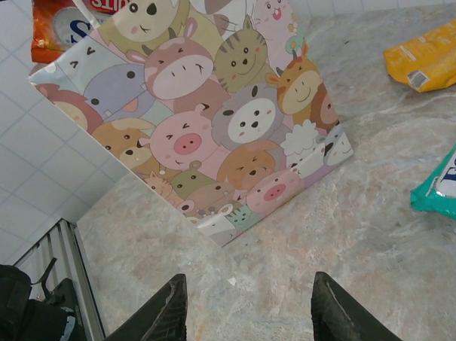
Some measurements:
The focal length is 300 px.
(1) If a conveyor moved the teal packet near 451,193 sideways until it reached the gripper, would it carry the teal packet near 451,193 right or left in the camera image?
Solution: Left.
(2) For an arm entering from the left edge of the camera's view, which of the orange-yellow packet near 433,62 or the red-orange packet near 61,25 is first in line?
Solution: The red-orange packet.
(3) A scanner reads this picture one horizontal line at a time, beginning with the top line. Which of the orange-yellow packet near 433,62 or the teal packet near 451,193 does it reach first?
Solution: The orange-yellow packet.
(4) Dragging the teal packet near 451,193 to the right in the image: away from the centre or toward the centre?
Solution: Away from the centre.
